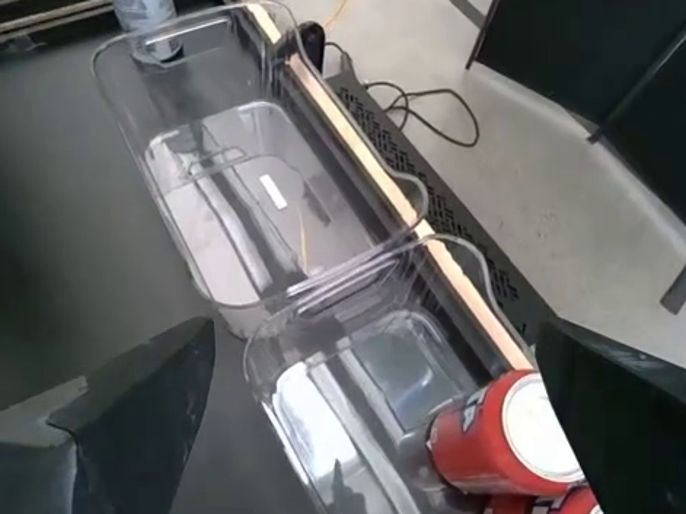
Depth to the spot at pixel (x=82, y=37), please. [mm] Answer in a sentence. Looking through the camera, the spot at pixel (x=82, y=37) is about 511 mm away.
Tell me the distance from the viewpoint to the spot at pixel (x=306, y=29). [mm] Answer in a sentence. The spot at pixel (x=306, y=29) appears at a camera distance of 498 mm.
Give the depth of the spot at pixel (x=514, y=136) relative to the camera. [mm] Answer in a sentence. Relative to the camera, the spot at pixel (x=514, y=136) sits at a depth of 1660 mm.
Where along the depth axis is the spot at pixel (x=602, y=322), counting from the camera in mm? Answer in a sentence. In this image, the depth of the spot at pixel (x=602, y=322) is roughly 1364 mm.
How far is the spot at pixel (x=34, y=275) from me, looking through this camera in mm? Answer in a sentence. The spot at pixel (x=34, y=275) lies at roughly 381 mm from the camera.
Distance of the spot at pixel (x=602, y=322) relative to the spot at pixel (x=225, y=216) in mm? Answer in a sentence. Going straight from the spot at pixel (x=225, y=216) to the spot at pixel (x=602, y=322) covers 1285 mm.
How far would I have to move to get from the spot at pixel (x=412, y=322) to the spot at pixel (x=306, y=29) in a straight line in mm? Answer in a sentence. The segment joining the spot at pixel (x=412, y=322) and the spot at pixel (x=306, y=29) has a length of 327 mm.
Distance of the spot at pixel (x=82, y=37) relative to the spot at pixel (x=34, y=275) in mm? Answer in a sentence. The real-world distance between the spot at pixel (x=34, y=275) and the spot at pixel (x=82, y=37) is approximately 292 mm.
